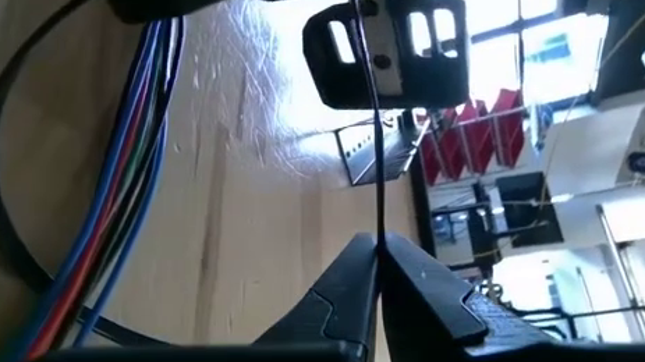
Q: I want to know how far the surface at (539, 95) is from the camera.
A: 364.1 cm.
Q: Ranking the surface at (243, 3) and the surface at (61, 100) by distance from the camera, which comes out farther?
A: The surface at (243, 3).
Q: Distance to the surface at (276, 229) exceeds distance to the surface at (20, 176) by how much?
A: 11.5 cm.
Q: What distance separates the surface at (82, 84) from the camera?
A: 12.5 cm.
